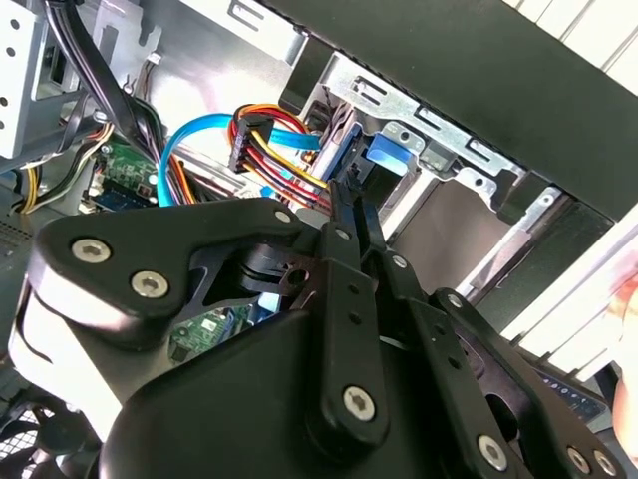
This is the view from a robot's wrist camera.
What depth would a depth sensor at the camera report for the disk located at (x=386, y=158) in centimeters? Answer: 15.2 cm
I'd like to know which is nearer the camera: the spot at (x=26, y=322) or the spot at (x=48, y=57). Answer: The spot at (x=26, y=322)
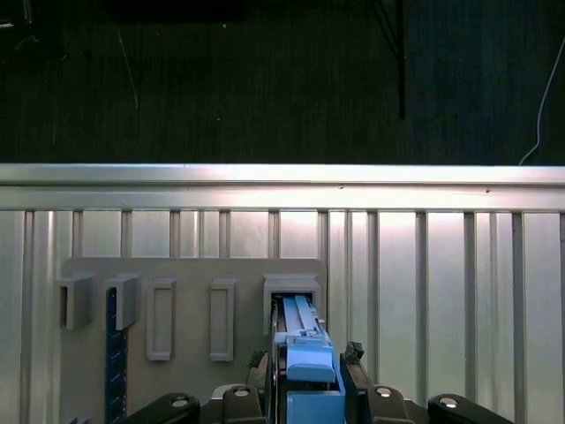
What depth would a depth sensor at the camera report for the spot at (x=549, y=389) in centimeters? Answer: 27.7 cm
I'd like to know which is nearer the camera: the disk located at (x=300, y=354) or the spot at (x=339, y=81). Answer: The disk located at (x=300, y=354)
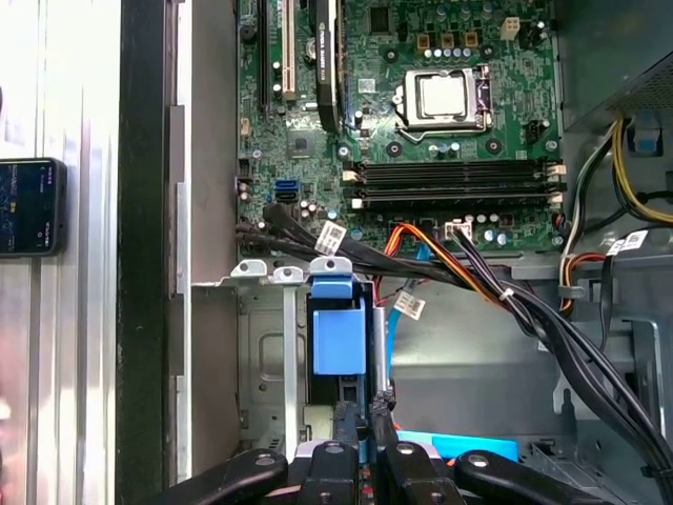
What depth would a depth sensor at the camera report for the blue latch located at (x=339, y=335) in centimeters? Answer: 17.1 cm
